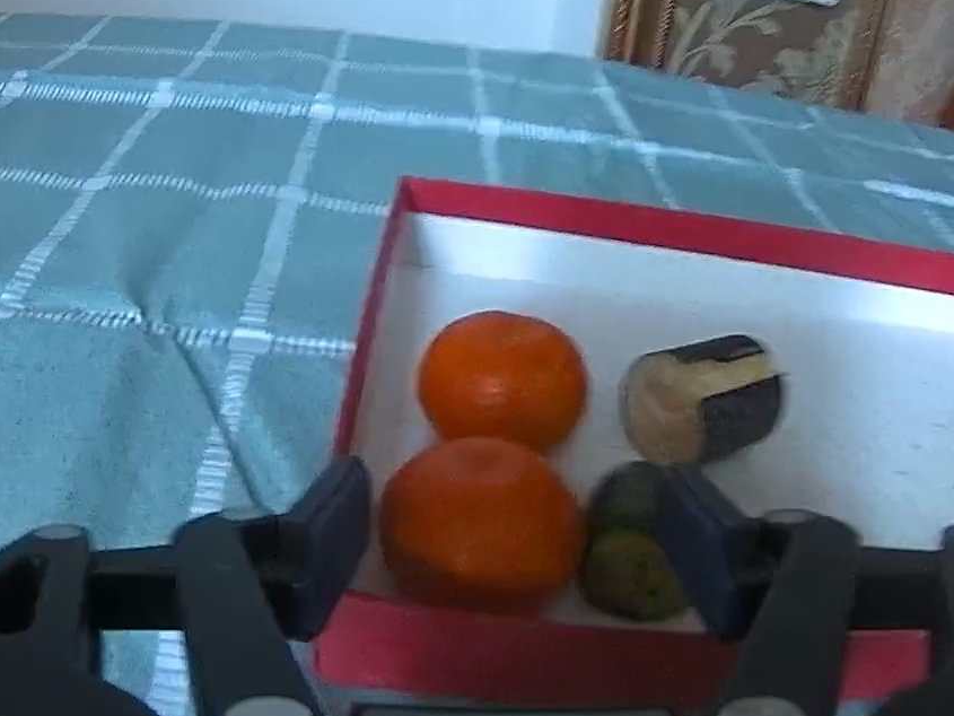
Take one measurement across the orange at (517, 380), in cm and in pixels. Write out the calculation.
Actual span ≈ 4.5 cm
Edges: (418, 367), (586, 390)
Span in pixels = sqrt((586 - 418)^2 + (390 - 367)^2) = 170 px
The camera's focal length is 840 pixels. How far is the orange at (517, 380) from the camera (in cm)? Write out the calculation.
Distance = focal length * actual span / span in pixels = 840 * 4.5 / 170 = 22.2 cm
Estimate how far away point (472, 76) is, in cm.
53.1
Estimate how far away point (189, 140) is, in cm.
38.1
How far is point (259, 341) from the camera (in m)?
0.26
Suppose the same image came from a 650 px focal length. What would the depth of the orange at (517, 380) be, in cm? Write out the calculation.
Distance = focal length * actual span / span in pixels = 650 * 4.5 / 170 = 17.2 cm
